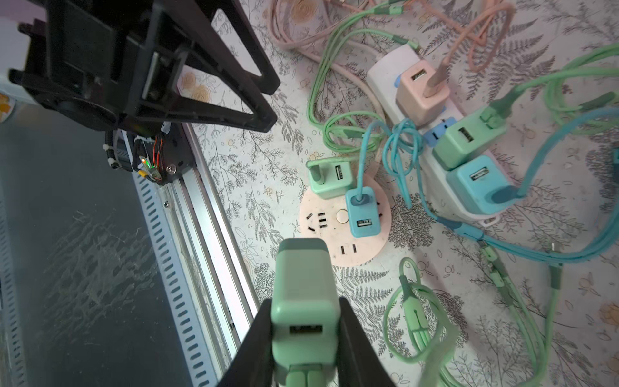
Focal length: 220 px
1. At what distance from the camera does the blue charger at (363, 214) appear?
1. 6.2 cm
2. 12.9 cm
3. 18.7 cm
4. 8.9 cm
3.
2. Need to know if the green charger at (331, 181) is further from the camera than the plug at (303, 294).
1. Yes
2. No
1.
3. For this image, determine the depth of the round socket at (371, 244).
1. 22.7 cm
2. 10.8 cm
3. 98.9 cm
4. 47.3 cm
1.
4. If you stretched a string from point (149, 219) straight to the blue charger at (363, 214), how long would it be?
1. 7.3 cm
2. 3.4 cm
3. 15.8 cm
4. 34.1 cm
4.
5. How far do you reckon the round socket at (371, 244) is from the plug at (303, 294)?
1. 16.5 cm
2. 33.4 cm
1.
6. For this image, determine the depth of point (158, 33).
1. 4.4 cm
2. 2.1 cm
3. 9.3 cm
3.
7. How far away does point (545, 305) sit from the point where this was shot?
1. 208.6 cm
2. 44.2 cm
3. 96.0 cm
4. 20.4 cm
4.
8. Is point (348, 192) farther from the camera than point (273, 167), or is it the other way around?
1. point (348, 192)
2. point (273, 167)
2.
